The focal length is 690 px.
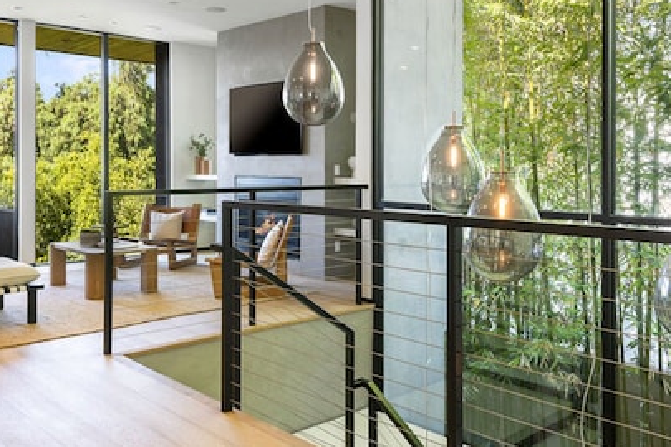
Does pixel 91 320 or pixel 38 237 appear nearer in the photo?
pixel 91 320

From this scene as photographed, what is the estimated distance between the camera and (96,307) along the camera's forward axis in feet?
19.1

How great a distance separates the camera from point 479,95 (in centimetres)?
515

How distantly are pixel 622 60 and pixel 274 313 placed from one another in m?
3.09

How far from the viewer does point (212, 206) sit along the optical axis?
360 inches

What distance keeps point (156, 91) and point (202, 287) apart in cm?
365

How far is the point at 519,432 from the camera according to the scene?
16.4ft

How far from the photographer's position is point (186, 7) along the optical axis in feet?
23.4

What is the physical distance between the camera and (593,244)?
4.36 metres

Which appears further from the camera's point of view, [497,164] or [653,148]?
[497,164]

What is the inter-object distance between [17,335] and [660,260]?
420 cm

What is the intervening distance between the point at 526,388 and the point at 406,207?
1.74 meters

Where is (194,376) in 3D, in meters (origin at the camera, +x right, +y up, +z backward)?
(-0.96, -1.04, -4.76)

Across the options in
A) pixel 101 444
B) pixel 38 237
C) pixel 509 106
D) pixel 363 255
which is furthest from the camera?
pixel 38 237

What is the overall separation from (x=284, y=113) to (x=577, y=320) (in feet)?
13.4

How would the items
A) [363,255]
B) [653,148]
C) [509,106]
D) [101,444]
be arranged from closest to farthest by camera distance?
[101,444] → [653,148] → [509,106] → [363,255]

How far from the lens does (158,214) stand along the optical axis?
7628mm

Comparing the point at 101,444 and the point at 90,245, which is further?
the point at 90,245

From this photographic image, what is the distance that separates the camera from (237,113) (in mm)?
8104

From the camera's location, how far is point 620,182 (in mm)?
4277

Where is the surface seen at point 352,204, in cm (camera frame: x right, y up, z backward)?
(16, 19, -663)

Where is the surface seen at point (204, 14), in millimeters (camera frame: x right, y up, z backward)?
(-1423, 2282, -7445)

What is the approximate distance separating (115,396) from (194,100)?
6530mm
